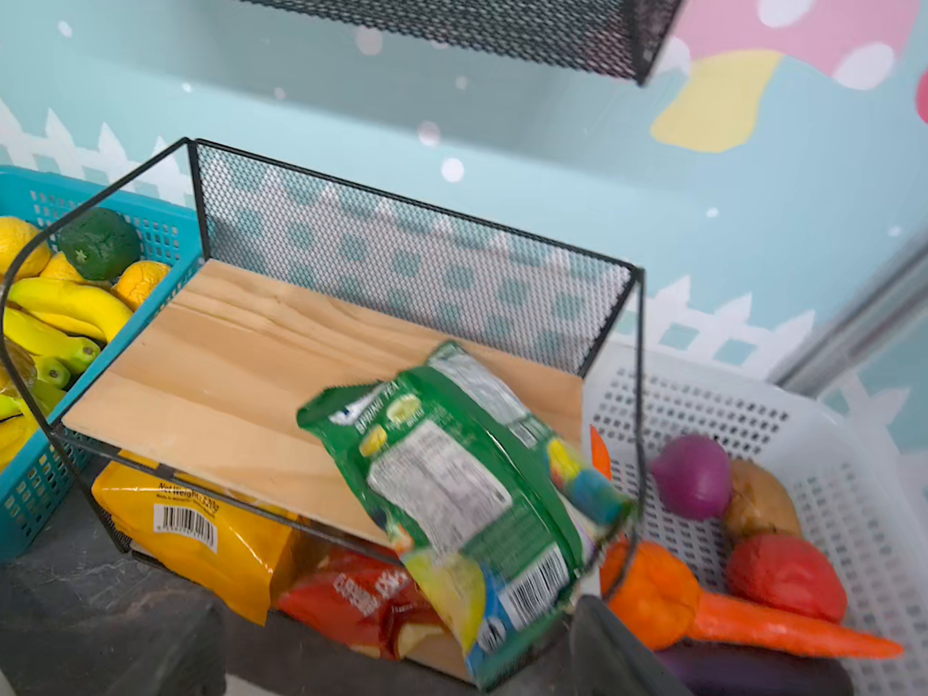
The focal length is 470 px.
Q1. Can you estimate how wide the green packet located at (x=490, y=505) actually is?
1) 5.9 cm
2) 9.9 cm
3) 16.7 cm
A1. 2

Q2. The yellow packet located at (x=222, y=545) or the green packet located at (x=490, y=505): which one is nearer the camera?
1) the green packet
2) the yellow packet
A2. 1

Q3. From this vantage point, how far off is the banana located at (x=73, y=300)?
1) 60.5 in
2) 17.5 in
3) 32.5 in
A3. 2

